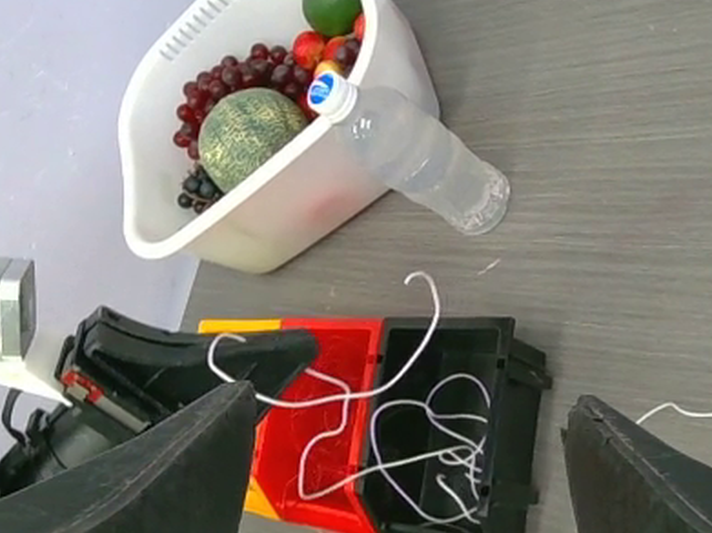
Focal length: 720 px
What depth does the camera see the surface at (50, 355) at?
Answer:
0.366 m
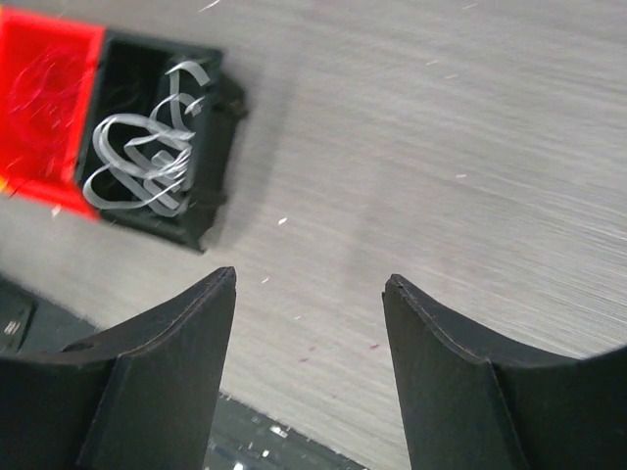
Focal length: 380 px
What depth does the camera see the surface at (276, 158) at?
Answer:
0.383 m
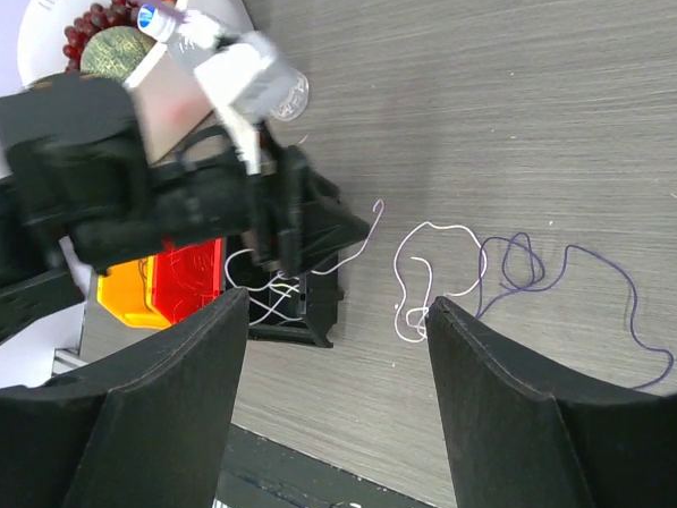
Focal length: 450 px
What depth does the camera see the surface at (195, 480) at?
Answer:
0.102 m
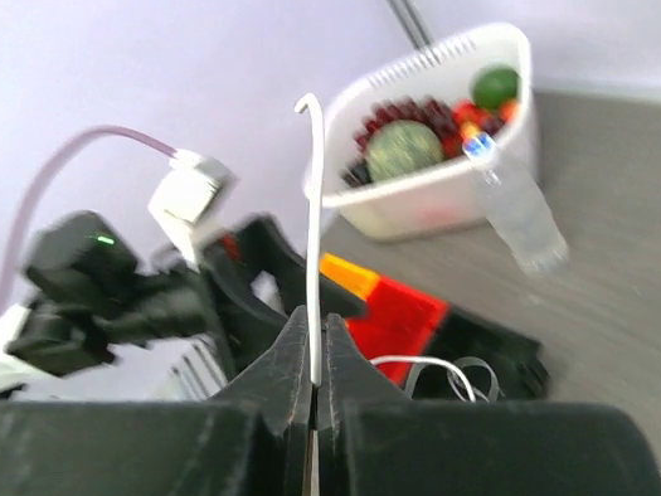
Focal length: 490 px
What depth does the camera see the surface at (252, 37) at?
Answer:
0.809 m
